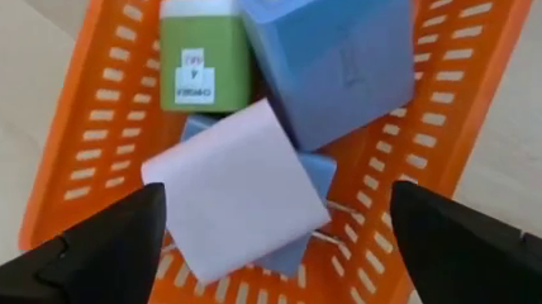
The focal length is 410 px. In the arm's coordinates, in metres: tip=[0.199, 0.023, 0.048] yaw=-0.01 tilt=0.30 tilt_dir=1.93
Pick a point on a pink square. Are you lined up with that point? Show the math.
Pink square: pixel (233, 190)
Going straight down, the gripper lands at: (284, 192)
Error right in the image ~ -0.015 m
Error up in the image ~ 0.001 m
Image right, in the arm's axes = (cos(yaw), sin(yaw)) = (cos(-0.01), sin(-0.01)) = (1.000, -0.010)
Image up, in the arm's axes = (-sin(yaw), cos(yaw)) = (0.010, 1.000)
Move = error right * image right + error up * image up = -0.015 * (1.000, -0.010) + 0.001 * (0.010, 1.000) = (-0.015, 0.001) m
New position = tip + move = (0.199, 0.023) + (-0.015, 0.001) = (0.184, 0.024) m
Distance to move = sqrt((-0.015)**2 + 0.001**2) = 0.015 m
Lined up (within 0.02 m)? 0.015 < 0.02, so yes
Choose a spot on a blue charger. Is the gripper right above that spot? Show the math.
Blue charger: pixel (334, 19)
Going straight down, the gripper lands at: (284, 192)
Error right in the image ~ 0.013 m
Error up in the image ~ 0.048 m
Image right, in the arm's axes = (cos(yaw), sin(yaw)) = (cos(-0.01), sin(-0.01)) = (1.000, -0.010)
Image up, in the arm's axes = (-sin(yaw), cos(yaw)) = (0.010, 1.000)
Move = error right * image right + error up * image up = 0.013 * (1.000, -0.010) + 0.048 * (0.010, 1.000) = (0.013, 0.048) m
New position = tip + move = (0.199, 0.023) + (0.013, 0.048) = (0.212, 0.071) m
Distance to move = sqrt(0.013**2 + 0.048**2) = 0.050 m
Lined up (within 0.02 m)? 0.050 >= 0.02, so no
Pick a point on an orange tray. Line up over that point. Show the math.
Orange tray: pixel (94, 146)
Going straight down, the gripper lands at: (284, 192)
Error right in the image ~ -0.059 m
Error up in the image ~ 0.012 m
Image right, in the arm's axes = (cos(yaw), sin(yaw)) = (cos(-0.01), sin(-0.01)) = (1.000, -0.010)
Image up, in the arm's axes = (-sin(yaw), cos(yaw)) = (0.010, 1.000)
Move = error right * image right + error up * image up = -0.059 * (1.000, -0.010) + 0.012 * (0.010, 1.000) = (-0.059, 0.013) m
New position = tip + move = (0.199, 0.023) + (-0.059, 0.013) = (0.140, 0.036) m
Distance to move = sqrt((-0.059)**2 + 0.013**2) = 0.060 m
Lined up before moving (within 0.02 m)? 0.060 >= 0.02, so no
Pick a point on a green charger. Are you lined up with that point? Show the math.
Green charger: pixel (204, 55)
Going straight down, the gripper lands at: (284, 192)
Error right in the image ~ -0.025 m
Error up in the image ~ 0.041 m
Image right, in the arm's axes = (cos(yaw), sin(yaw)) = (cos(-0.01), sin(-0.01)) = (1.000, -0.010)
Image up, in the arm's axes = (-sin(yaw), cos(yaw)) = (0.010, 1.000)
Move = error right * image right + error up * image up = -0.025 * (1.000, -0.010) + 0.041 * (0.010, 1.000) = (-0.025, 0.041) m
New position = tip + move = (0.199, 0.023) + (-0.025, 0.041) = (0.174, 0.064) m
Distance to move = sqrt((-0.025)**2 + 0.041**2) = 0.048 m
Lined up (within 0.02 m)? 0.048 >= 0.02, so no
